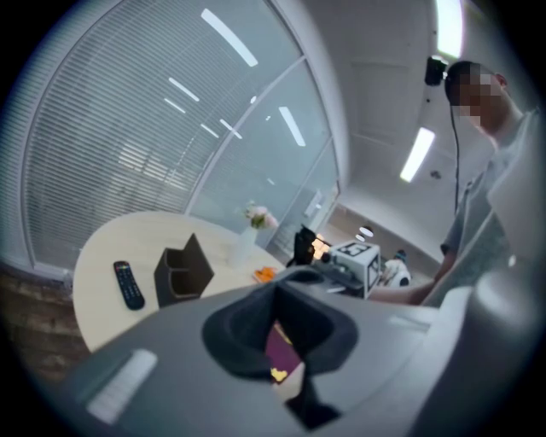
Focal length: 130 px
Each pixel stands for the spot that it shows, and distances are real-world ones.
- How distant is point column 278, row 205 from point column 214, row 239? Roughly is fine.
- about 0.9m
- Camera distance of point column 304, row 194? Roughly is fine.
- about 1.8m
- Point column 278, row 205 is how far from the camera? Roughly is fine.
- about 1.4m
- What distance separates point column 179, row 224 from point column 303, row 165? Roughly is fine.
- about 1.4m
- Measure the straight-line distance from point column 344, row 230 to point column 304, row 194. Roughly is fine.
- about 2.9m
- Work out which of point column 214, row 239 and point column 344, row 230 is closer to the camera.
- point column 214, row 239
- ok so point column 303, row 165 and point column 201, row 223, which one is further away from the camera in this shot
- point column 303, row 165
